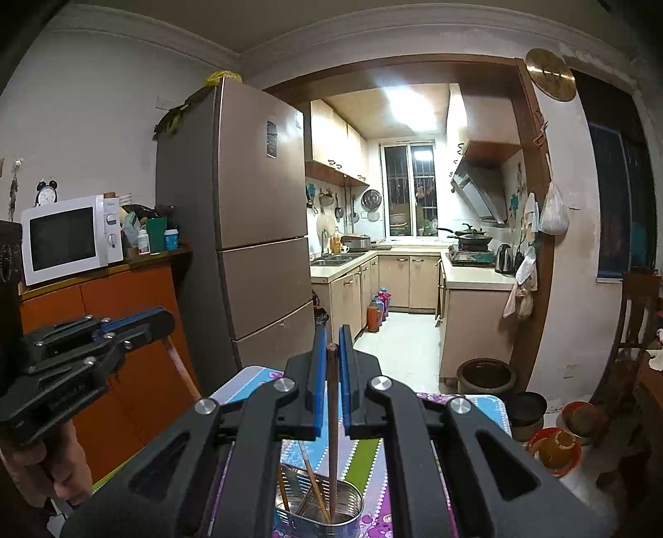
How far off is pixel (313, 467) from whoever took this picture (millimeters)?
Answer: around 388mm
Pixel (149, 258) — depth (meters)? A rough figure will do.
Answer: around 0.75m
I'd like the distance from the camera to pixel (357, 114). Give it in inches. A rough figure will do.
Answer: around 92in
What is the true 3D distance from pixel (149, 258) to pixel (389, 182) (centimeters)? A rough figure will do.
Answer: around 324cm
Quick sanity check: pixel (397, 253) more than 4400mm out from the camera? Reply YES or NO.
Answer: NO
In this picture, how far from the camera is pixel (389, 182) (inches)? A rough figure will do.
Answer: around 132in
